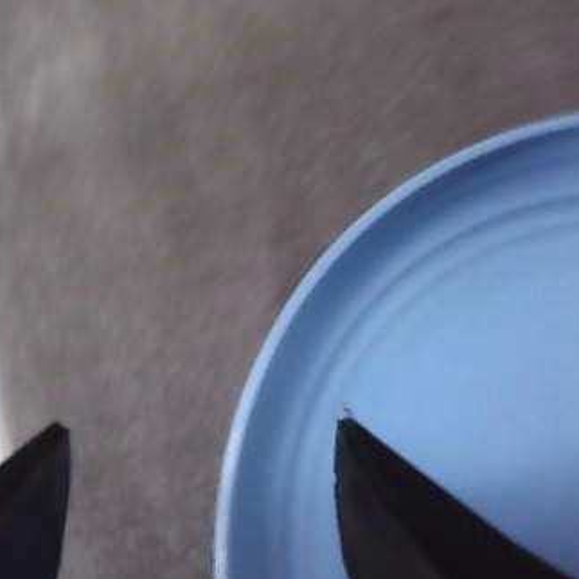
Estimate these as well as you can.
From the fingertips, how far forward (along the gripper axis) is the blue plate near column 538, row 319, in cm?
7.1 centimeters
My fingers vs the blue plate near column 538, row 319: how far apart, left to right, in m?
right by 0.080 meters
